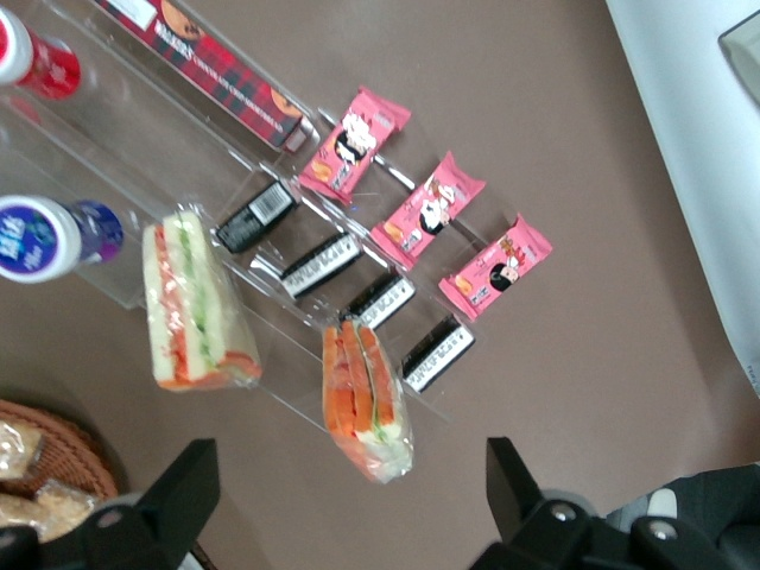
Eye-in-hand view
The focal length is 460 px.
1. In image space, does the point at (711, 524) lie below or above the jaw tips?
below
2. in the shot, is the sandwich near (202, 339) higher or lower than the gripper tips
higher
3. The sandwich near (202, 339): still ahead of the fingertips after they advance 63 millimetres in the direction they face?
yes
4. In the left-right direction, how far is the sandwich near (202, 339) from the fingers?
left by 0.110 metres
